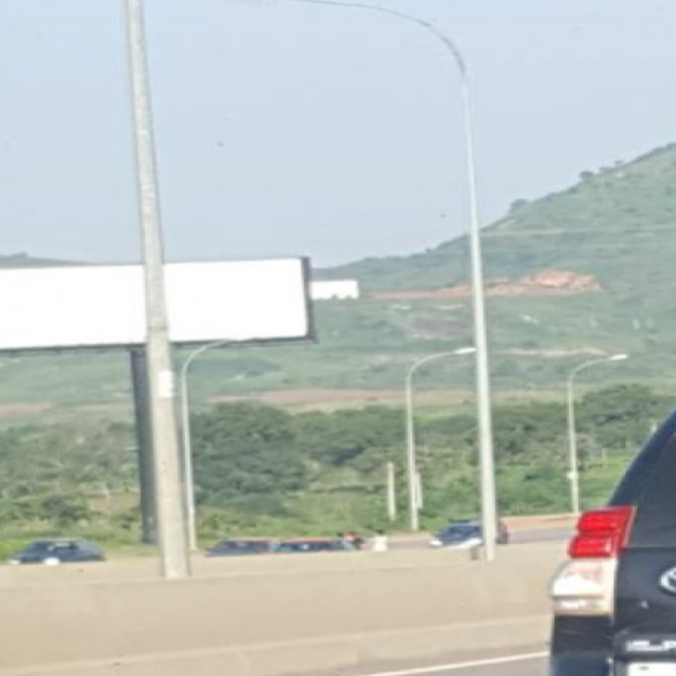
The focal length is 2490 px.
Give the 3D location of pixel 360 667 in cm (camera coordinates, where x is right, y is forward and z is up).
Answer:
(16, 1700, -225)

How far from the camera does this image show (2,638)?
1446 cm

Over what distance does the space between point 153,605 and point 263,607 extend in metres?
1.14

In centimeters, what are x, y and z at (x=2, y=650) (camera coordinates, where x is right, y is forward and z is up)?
(-195, 1442, -181)

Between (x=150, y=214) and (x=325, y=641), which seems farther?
(x=150, y=214)

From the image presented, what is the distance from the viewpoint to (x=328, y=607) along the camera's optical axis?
17.3 m

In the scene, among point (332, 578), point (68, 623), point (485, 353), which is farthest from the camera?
point (485, 353)

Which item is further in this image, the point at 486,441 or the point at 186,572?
the point at 486,441

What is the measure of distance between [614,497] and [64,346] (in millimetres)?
65533

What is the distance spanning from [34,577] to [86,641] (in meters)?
29.2

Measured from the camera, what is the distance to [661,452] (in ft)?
24.5

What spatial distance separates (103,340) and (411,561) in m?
26.9

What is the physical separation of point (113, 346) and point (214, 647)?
57.2 m

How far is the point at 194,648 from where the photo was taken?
15.8 meters

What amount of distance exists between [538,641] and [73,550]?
42600mm

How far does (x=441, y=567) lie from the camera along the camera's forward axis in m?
19.7

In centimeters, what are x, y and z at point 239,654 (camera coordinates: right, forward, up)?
(-64, 1614, -205)

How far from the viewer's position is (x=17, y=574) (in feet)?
152

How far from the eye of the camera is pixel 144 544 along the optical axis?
75.5m

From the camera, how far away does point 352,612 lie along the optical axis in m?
17.6

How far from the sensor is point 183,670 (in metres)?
15.5

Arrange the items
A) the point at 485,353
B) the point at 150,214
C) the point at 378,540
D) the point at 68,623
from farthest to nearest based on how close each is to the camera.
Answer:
the point at 378,540, the point at 485,353, the point at 150,214, the point at 68,623

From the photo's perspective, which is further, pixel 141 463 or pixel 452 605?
pixel 141 463
